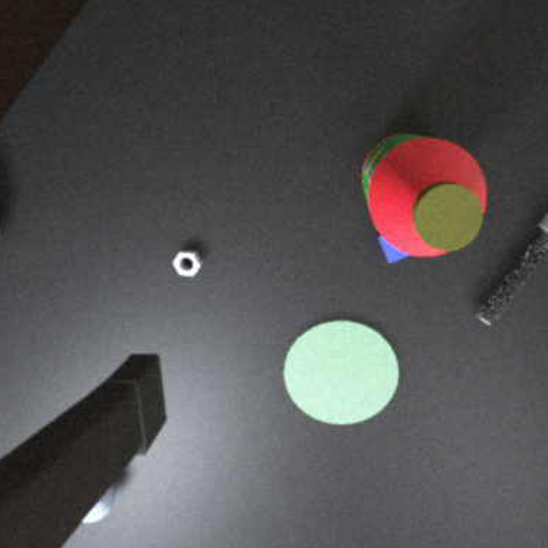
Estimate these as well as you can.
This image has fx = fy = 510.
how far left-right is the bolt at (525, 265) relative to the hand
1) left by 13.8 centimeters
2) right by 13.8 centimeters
2
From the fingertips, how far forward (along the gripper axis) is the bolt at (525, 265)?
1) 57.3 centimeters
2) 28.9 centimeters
2
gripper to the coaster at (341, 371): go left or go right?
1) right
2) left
2
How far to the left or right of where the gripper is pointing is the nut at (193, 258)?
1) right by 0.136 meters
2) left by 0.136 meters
2
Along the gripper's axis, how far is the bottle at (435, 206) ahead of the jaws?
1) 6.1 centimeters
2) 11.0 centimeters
2
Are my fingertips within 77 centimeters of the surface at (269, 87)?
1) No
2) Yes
2
